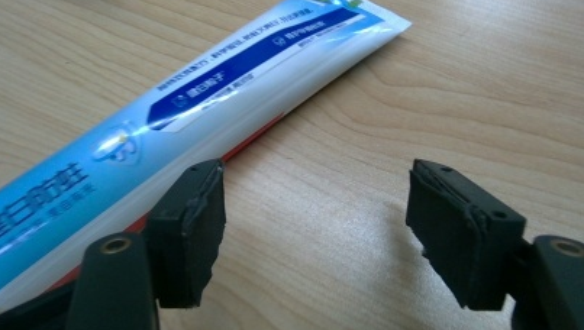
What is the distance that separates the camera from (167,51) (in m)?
0.168

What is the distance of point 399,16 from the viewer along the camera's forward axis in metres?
0.151

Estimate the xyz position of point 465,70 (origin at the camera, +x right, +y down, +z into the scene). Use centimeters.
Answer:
(8.0, -4.4, 14.5)

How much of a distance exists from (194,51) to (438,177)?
0.138 meters

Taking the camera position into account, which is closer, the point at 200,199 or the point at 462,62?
the point at 200,199

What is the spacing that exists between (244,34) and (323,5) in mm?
47

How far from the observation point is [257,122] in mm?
124

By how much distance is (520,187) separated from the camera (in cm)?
12.0

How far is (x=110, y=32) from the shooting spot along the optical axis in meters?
0.179

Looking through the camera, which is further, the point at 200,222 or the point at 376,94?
the point at 376,94

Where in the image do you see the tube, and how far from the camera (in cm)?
(200, 99), 11.4 cm

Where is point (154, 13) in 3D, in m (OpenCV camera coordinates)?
(-0.081, -0.089, 0.182)

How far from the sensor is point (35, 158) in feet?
0.478

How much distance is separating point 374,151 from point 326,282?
5.6cm

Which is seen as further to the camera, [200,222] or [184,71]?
[184,71]

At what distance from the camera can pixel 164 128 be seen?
108 mm

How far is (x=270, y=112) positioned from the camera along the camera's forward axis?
125 mm

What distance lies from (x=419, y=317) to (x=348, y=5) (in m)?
0.141
